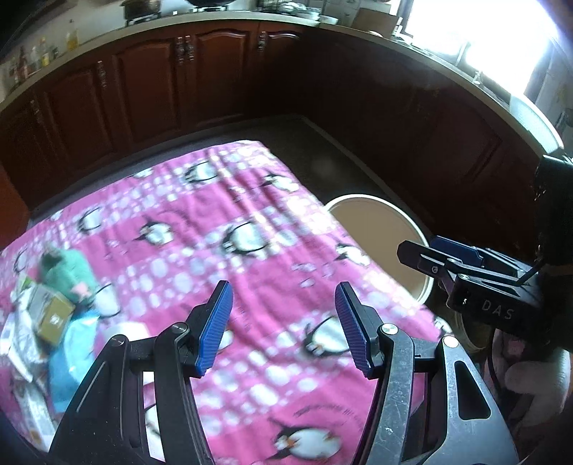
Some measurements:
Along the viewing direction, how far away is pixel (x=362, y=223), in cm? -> Around 50.1 cm.
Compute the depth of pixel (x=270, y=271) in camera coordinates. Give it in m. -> Estimated at 0.234 m.
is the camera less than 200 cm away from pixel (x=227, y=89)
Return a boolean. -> true
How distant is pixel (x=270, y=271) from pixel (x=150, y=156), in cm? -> Just about 123.5 cm.
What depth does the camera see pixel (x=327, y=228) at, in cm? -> 27.8 cm.
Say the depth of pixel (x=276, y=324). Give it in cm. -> 20.2 cm.
